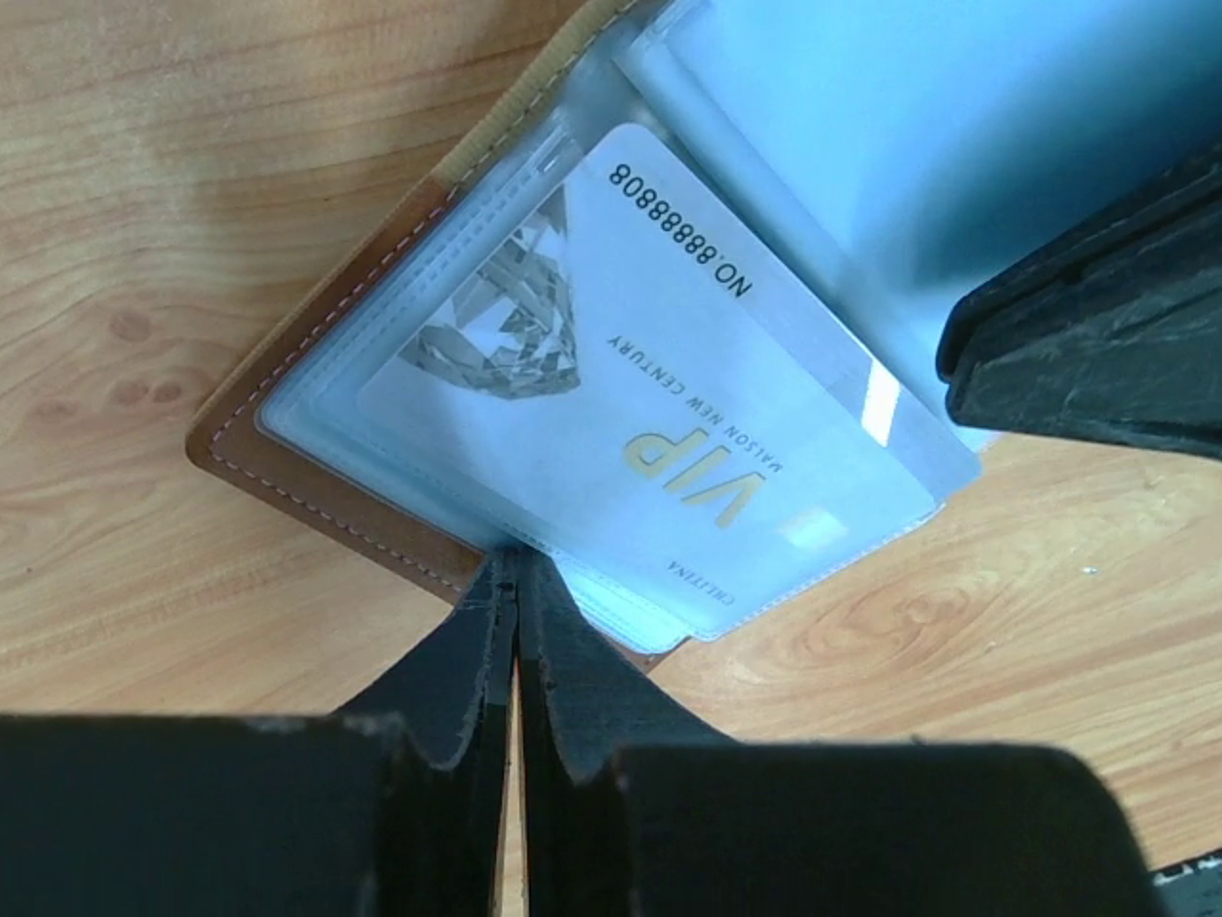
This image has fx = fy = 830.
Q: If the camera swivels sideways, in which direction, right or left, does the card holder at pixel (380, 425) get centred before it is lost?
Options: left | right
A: left
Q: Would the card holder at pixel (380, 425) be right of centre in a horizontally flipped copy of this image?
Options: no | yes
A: yes
